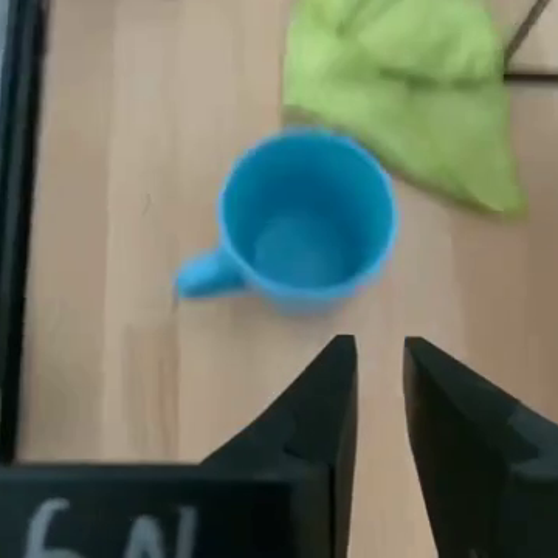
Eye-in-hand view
The distance separating the light blue handled mug located at 307,216 from the fingertips is 23 centimeters.
